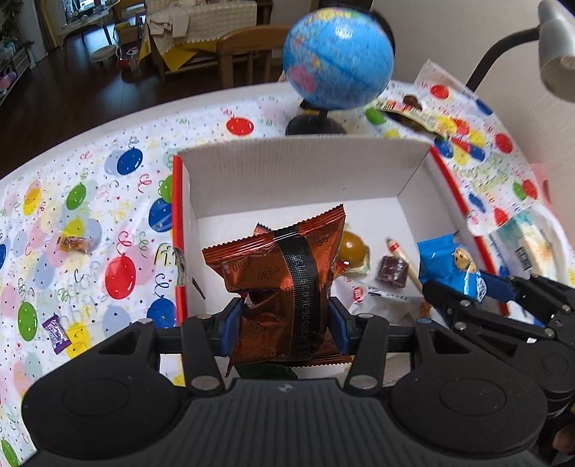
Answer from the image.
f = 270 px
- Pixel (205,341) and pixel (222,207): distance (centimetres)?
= 22.7
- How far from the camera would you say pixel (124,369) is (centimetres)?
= 5.8
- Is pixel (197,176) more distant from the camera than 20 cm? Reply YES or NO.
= YES
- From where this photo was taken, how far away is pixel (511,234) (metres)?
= 0.296
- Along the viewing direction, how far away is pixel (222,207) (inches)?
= 11.5
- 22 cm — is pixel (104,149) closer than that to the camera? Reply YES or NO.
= NO
